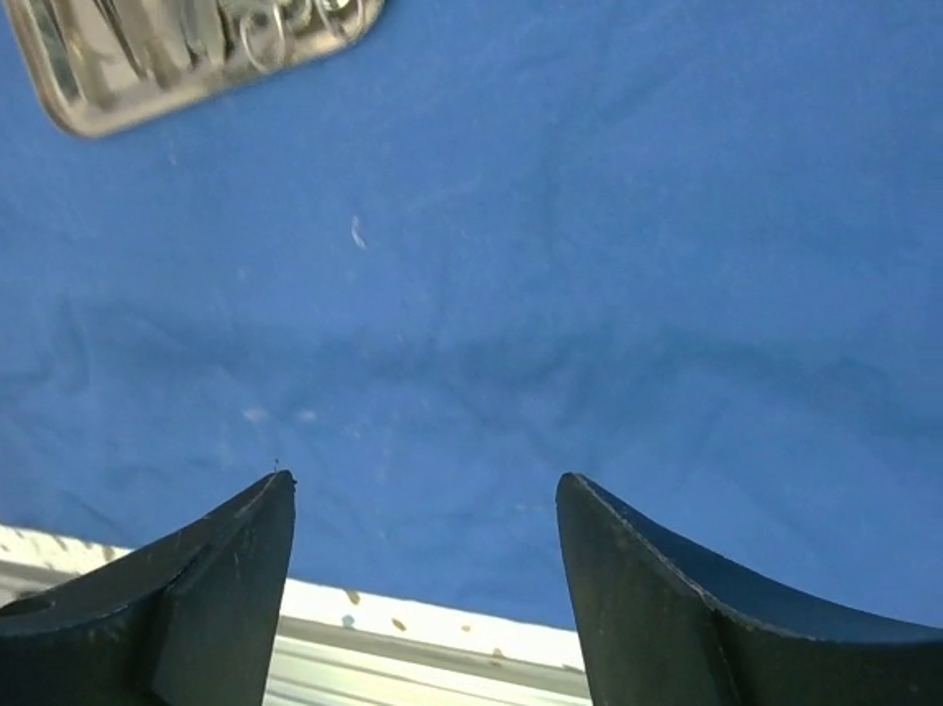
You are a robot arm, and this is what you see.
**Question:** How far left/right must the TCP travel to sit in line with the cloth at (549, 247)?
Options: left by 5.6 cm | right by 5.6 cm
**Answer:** right by 5.6 cm

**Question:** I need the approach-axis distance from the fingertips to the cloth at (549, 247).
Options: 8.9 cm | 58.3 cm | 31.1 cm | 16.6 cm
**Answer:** 16.6 cm

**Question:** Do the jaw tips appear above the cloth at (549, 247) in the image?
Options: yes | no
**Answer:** no

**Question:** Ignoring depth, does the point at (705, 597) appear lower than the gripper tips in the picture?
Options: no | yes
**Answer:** yes

